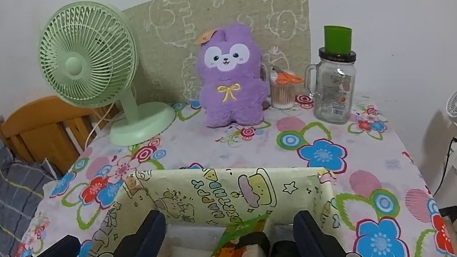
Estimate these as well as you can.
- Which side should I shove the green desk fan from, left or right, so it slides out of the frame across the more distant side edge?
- Left
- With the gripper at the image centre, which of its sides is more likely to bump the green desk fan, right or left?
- Left
